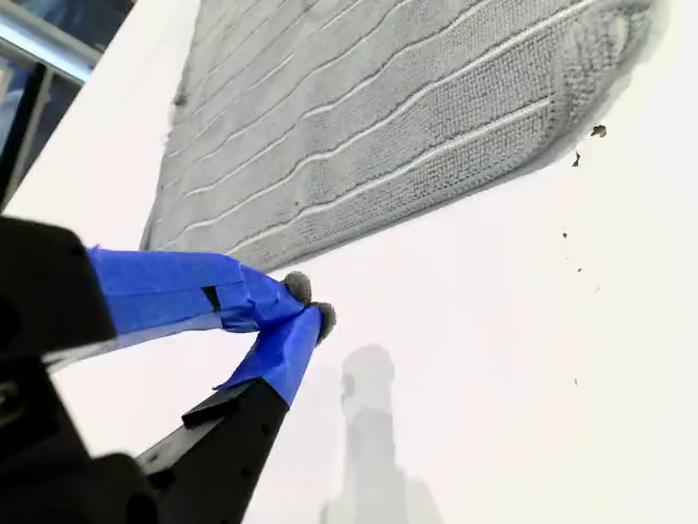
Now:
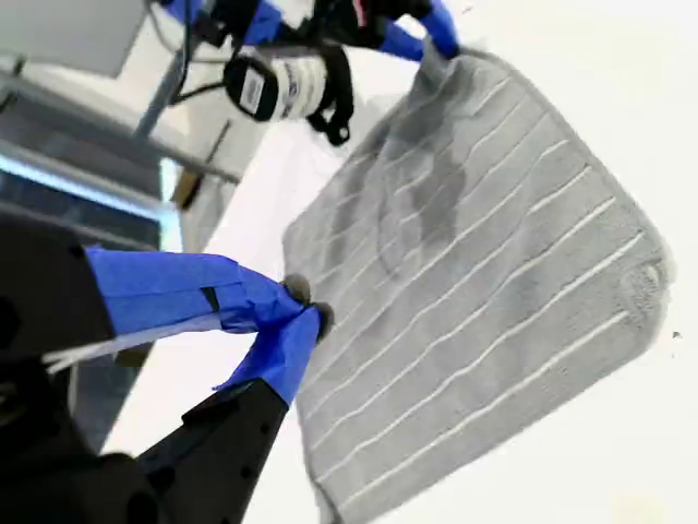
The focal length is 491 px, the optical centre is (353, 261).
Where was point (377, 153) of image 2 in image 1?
out of view
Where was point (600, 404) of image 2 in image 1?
[459, 223]
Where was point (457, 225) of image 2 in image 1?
out of view
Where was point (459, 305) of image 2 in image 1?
[361, 77]
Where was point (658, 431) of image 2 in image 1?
[511, 271]
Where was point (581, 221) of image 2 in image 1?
out of view
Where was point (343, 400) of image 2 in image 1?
[212, 179]
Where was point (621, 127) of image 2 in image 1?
out of view
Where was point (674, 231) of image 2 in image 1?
out of view
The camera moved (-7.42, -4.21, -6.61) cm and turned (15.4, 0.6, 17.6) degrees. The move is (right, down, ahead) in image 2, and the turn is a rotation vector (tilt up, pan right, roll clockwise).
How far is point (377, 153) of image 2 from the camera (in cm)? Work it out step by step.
Same point in image 1: out of view, so can't triangulate
Depth ~ 38.4 cm
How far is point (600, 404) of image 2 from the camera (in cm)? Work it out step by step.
Same point in image 1: (459, 223)
Lens distortion: small
With the camera's turn undone = (459, 223) rotated by (-15.4, -0.6, -17.6) degrees = (458, 324)
Parallax in x = 458 - 600 = -142 px
Pixels from centre = 458 - 353 = 105 px
Depth = (focal length * move right - pixels from centre * move ahead) / parallax = (491 * (-7.42) - 105 * (-6.61)) / (-142) = (-3643.22 - (-694.05)) / (-142) = -2949.17 / (-142) = 20.8 cm
